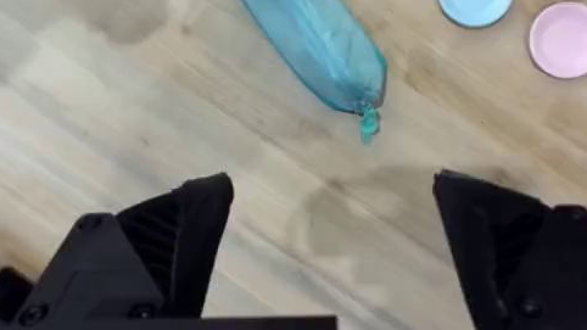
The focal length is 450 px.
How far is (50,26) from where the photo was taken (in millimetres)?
515

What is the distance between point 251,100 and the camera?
49.0 centimetres

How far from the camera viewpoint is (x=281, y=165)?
19.21 inches

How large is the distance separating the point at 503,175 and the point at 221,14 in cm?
35.3

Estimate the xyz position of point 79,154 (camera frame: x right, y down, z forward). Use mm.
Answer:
(-234, -12, 512)

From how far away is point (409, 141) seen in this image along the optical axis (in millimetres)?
472

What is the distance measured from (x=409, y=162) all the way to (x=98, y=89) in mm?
352

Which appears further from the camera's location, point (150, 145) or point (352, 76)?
point (150, 145)

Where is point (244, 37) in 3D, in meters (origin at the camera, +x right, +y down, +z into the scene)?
(-0.053, -0.140, 0.490)

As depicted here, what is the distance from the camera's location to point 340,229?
482 mm

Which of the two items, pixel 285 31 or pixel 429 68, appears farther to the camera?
pixel 429 68

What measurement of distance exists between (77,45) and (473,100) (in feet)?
1.438

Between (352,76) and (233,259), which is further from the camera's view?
(233,259)

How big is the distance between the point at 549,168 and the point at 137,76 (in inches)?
18.08

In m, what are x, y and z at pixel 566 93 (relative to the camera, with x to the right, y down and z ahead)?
(0.291, -0.077, 0.451)

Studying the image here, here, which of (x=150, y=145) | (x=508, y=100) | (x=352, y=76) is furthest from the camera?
(x=150, y=145)

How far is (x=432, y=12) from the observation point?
465mm

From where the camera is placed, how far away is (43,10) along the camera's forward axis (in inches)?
20.29

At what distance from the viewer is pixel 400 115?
0.472 metres

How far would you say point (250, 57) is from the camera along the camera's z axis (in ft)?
1.606

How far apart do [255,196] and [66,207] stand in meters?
0.209

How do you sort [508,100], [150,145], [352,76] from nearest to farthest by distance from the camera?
1. [352,76]
2. [508,100]
3. [150,145]

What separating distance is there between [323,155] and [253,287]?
0.163 metres
